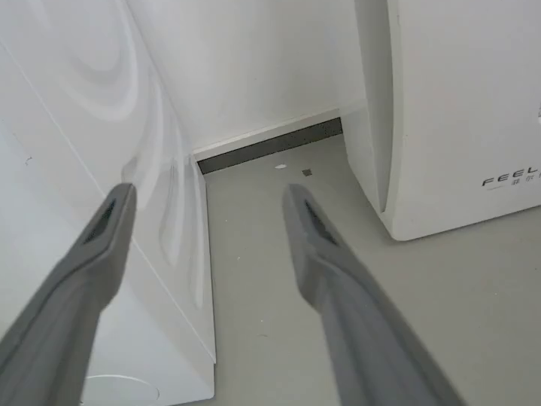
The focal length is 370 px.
Say whether the point at (186, 170) is located less than 1000 mm from the camera that shot this. Format: JSON
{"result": true}
Tell me which of the point at (166, 29) and the white FEELBIRD appliance at (513, 57) is more distant from the lens. Format: JSON
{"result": "point at (166, 29)"}
The point at (395, 106) — depth in millimeters? Format: JSON
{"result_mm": 447}
